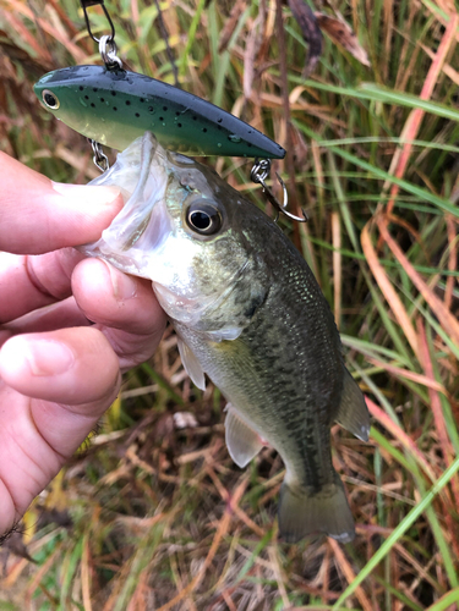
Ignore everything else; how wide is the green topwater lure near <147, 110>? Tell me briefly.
The green topwater lure near <147, 110> is approximately 0.021 m in width.
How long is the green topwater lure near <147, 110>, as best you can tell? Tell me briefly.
The estimate for the length of the green topwater lure near <147, 110> is 0.071 m.
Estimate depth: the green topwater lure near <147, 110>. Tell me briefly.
From the lens, the green topwater lure near <147, 110> is about 0.148 m away.
